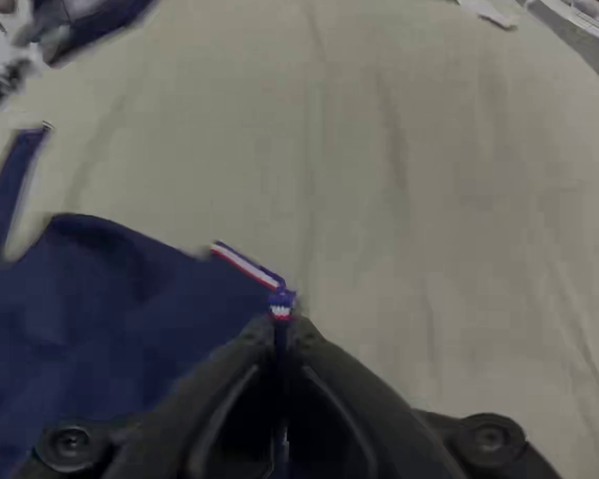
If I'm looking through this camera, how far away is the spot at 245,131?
22 cm.
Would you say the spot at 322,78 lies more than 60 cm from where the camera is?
No.
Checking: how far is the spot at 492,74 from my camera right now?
22 cm.
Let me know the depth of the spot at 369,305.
15 cm.
